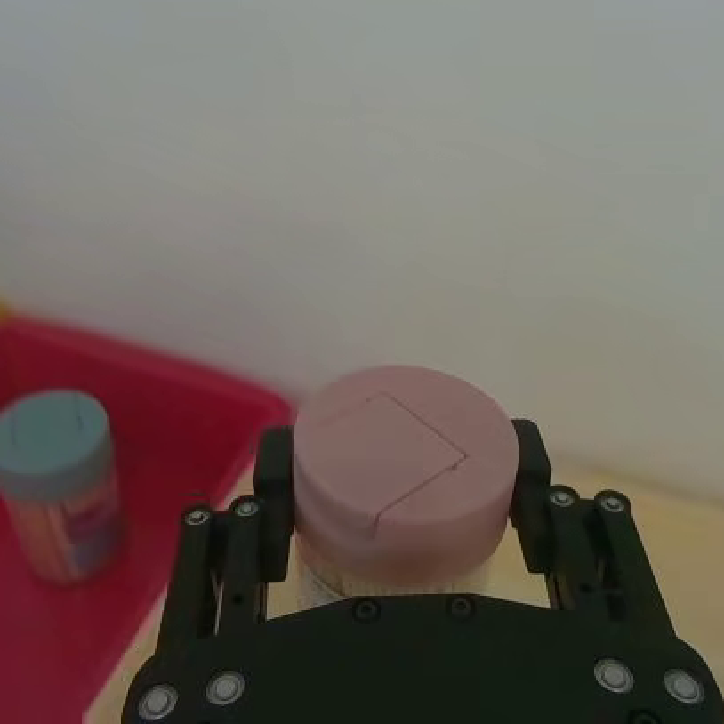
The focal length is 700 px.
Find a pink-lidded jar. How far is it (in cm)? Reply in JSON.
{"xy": [408, 456], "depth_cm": 13.8}
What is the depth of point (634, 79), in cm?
22.9
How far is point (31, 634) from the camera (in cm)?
29.6
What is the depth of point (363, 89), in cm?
25.8
